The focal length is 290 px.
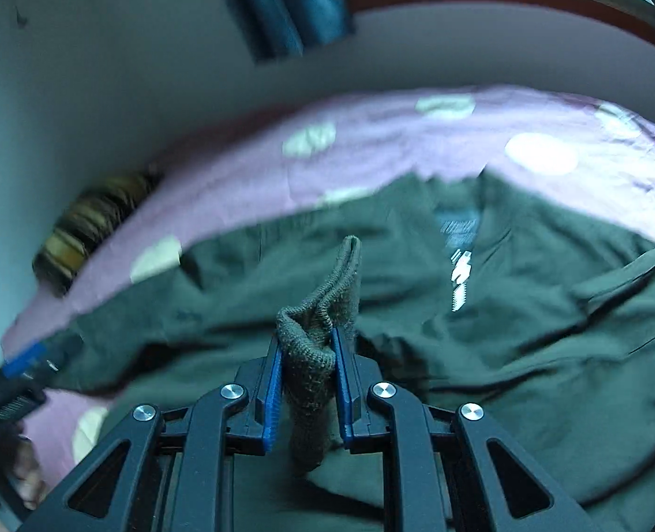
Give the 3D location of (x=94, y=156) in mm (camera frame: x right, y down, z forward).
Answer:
(-798, -384, 708)

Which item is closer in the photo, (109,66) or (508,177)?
(508,177)

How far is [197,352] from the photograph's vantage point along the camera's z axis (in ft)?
0.79

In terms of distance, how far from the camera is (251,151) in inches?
20.94

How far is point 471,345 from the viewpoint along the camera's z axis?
19.4 cm

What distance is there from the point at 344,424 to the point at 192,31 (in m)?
1.02

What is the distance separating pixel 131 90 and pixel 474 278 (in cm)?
116.7

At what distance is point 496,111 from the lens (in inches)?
14.86

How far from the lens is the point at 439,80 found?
56.3 cm

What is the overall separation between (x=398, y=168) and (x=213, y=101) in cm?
77.1

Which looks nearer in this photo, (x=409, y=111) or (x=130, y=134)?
(x=409, y=111)

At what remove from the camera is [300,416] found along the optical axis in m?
0.12

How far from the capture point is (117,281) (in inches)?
15.65

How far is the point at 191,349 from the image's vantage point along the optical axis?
24.1 centimetres

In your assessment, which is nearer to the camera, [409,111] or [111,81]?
[409,111]

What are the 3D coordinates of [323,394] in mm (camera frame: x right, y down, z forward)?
(-1, 49, 103)

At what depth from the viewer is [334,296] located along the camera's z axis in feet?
0.39

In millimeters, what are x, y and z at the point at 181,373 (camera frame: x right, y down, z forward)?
(-134, 100, 231)

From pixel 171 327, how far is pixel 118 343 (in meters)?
0.12

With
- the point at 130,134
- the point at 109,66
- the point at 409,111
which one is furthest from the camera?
the point at 130,134

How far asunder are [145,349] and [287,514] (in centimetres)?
20.8

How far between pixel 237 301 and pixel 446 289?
0.19m

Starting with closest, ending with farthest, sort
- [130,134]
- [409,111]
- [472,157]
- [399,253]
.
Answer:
[399,253]
[472,157]
[409,111]
[130,134]
